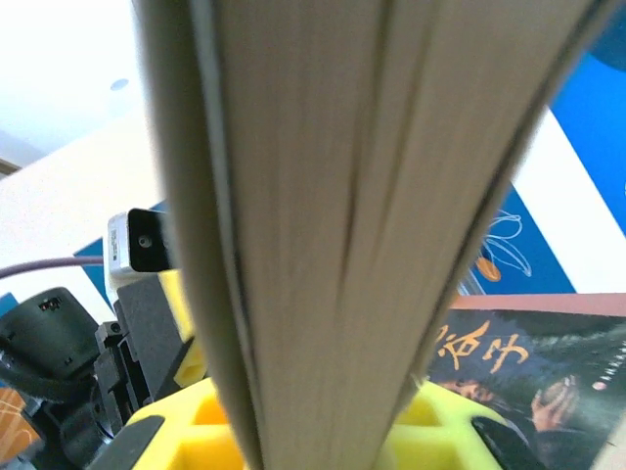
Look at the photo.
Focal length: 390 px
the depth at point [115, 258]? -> About 9.3 in.
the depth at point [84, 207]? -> About 29.0 in.
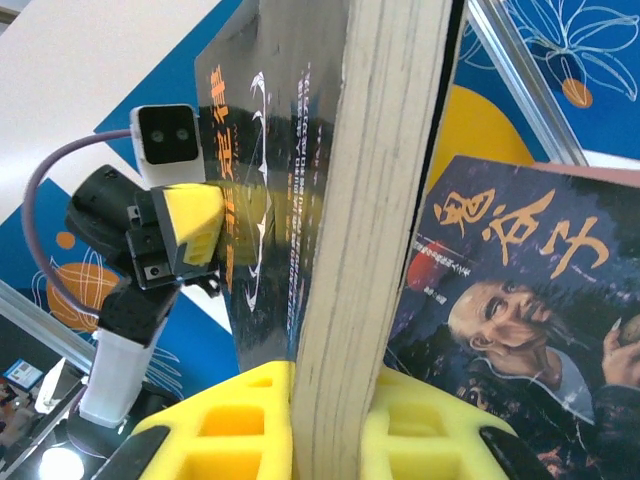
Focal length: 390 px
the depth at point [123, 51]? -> About 25.4 in.
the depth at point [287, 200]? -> About 3.7 in.
